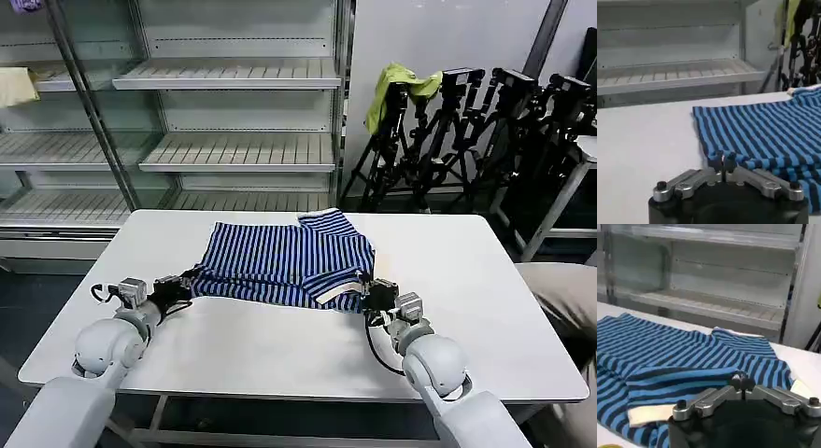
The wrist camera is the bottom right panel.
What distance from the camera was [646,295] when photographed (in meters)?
1.302

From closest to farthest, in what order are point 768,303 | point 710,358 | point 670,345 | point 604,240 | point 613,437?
point 613,437, point 710,358, point 670,345, point 604,240, point 768,303

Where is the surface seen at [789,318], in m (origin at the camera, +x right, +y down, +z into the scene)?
(0.528, -0.119, 1.276)

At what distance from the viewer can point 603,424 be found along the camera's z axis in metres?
0.237

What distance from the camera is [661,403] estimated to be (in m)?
0.258

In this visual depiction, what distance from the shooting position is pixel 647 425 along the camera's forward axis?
227 millimetres

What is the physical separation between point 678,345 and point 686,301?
80.1cm

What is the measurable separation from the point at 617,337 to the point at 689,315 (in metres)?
1.046

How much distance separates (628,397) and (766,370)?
22.4cm

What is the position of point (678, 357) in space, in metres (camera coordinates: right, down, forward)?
(-0.056, 0.041, 0.399)

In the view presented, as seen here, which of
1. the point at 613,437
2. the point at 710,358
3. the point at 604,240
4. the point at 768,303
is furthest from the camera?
the point at 768,303

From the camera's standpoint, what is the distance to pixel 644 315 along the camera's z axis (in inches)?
26.53

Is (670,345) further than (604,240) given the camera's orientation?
No

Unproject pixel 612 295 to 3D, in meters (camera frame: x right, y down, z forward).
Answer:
(-0.527, -0.223, 1.195)

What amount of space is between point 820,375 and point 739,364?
0.527ft

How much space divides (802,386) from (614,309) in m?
0.630

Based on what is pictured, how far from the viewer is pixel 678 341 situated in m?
0.472

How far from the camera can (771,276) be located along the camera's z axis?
3.999ft

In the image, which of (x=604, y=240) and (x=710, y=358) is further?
(x=604, y=240)

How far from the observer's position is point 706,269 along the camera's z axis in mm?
1405

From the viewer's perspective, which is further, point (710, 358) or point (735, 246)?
point (735, 246)

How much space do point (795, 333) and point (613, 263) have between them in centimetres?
117.4

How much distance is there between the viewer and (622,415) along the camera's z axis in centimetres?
24.2
